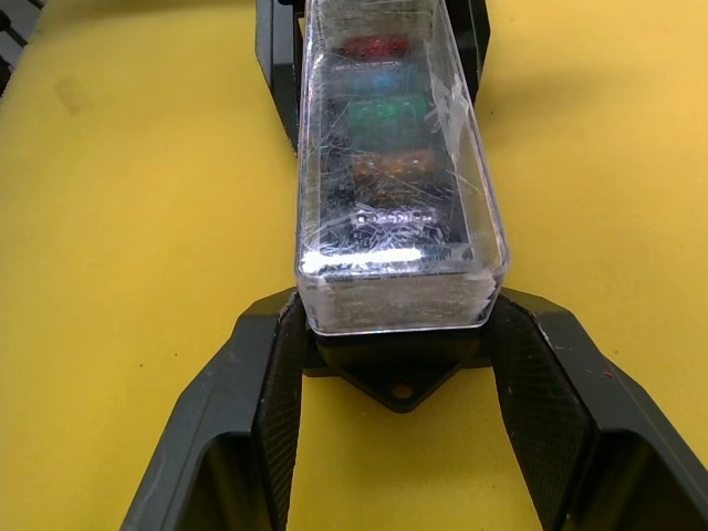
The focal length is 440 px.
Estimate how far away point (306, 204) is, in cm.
8.8
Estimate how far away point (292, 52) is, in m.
0.14
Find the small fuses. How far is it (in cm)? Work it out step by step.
Location: (382, 111)
Edges: (298, 168), (486, 168)
Size in the image = 486 - 298 = 188 px
Real size ≈ 4.0 cm
Distance from the camera = focal length · real size / size in the image = 440 · 4.0 / 188 = 9.4 cm
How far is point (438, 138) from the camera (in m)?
0.10
